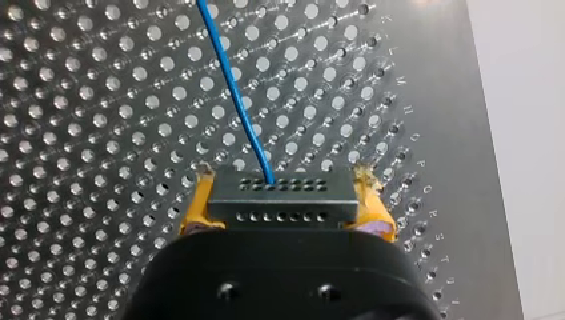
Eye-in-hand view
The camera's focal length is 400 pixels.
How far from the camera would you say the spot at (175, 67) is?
I'd estimate 0.270 meters.
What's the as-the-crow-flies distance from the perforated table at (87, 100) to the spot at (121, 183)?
Close to 0.063 meters.
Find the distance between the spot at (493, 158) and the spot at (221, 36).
About 0.222 meters apart.
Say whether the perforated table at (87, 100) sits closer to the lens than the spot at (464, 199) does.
Yes.
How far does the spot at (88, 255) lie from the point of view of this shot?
I'd estimate 0.318 meters.
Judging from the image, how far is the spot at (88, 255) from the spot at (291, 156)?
Best guess: 0.179 meters.
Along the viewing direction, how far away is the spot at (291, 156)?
I'd say 0.293 meters.
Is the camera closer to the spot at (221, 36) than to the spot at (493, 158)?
Yes.
